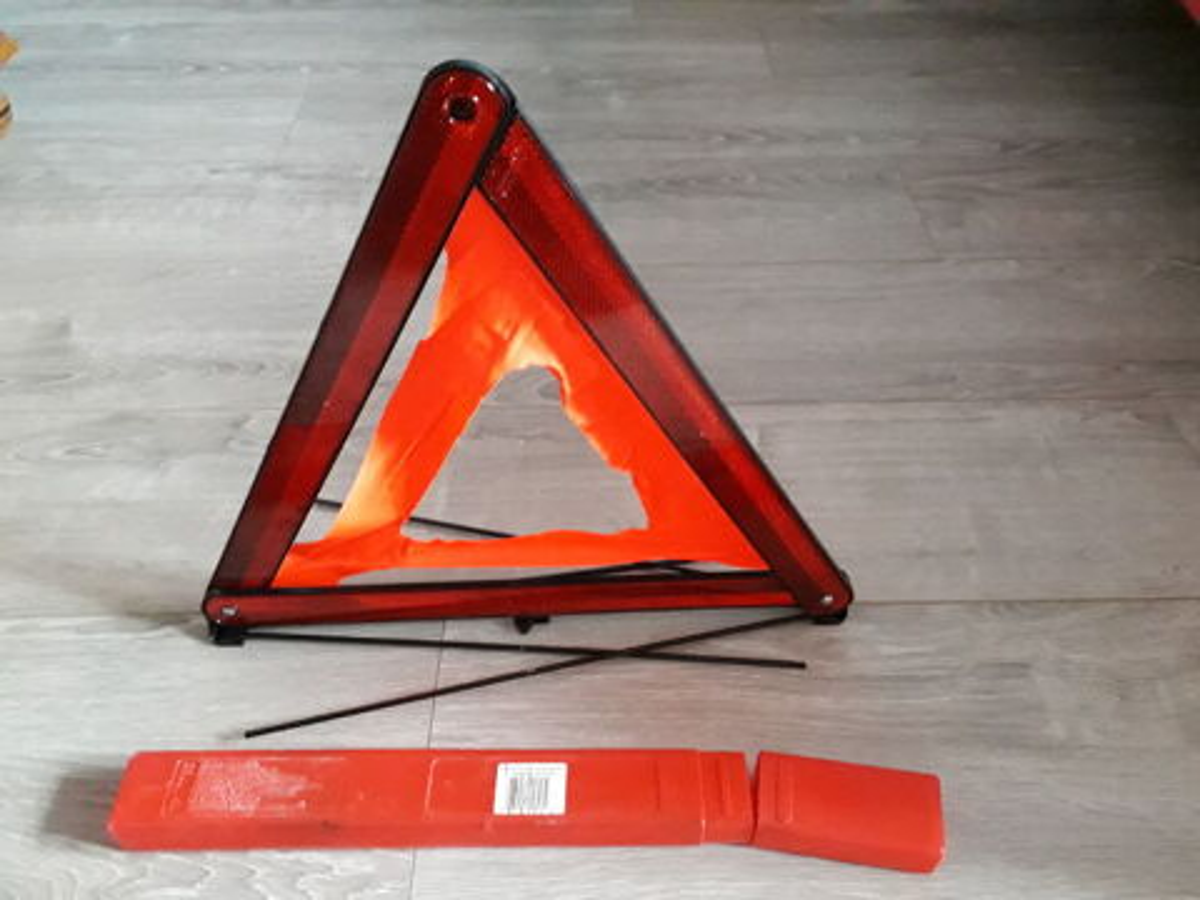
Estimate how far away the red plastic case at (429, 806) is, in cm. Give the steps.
Edge pixels: (111, 802), (751, 798)
Real size ≈ 37.5 cm
Size in the image = √((751 - 111)² + (802 - 798)²) = 640 px
Focal length ≈ 940 px
Distance from the camera = focal length · real size / size in the image = 940 · 37.5 / 640 = 55.1 cm
